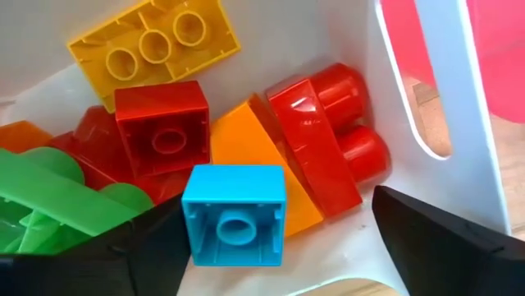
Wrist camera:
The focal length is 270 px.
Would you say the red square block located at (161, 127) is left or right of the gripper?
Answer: Left, as far as I can tell.
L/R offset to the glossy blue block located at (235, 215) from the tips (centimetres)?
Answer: About 2.0 centimetres to the left, I think.
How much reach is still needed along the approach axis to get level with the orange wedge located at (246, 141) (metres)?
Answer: Around 0.009 metres forward.
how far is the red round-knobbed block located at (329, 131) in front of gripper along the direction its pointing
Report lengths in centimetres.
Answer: Roughly 1.1 centimetres ahead of the tips.
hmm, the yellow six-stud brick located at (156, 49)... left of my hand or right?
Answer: Left, judging by the image.
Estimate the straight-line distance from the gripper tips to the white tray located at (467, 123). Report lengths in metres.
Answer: About 0.065 metres straight-line.
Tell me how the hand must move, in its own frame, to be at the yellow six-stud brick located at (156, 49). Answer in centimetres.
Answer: It's 5.5 centimetres to the left, 5.7 centimetres up and 2.1 centimetres forward in the gripper's frame.
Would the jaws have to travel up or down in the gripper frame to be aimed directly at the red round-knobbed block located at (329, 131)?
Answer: Move the gripper up.
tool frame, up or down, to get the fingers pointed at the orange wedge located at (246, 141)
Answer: To aim directly at the orange wedge located at (246, 141), the end effector must shift, in its own frame, up.
